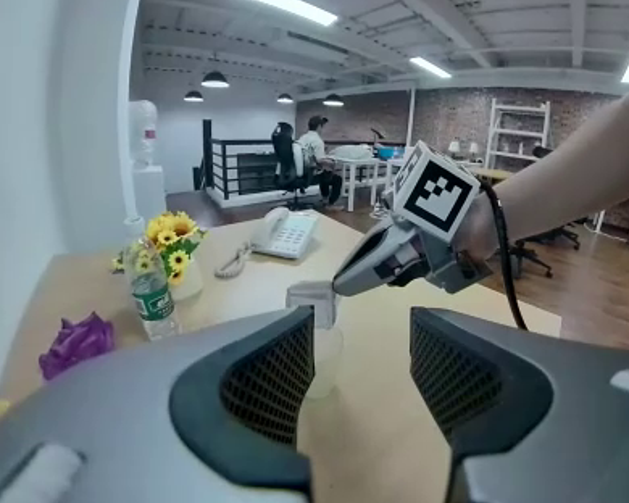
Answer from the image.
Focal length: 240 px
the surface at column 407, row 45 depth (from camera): 3.18 m
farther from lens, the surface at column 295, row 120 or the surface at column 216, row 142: the surface at column 295, row 120
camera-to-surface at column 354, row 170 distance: 3.17 m
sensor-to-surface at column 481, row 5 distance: 1.55 m
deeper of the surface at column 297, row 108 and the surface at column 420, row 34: the surface at column 297, row 108
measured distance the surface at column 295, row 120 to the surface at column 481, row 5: 4.62 m
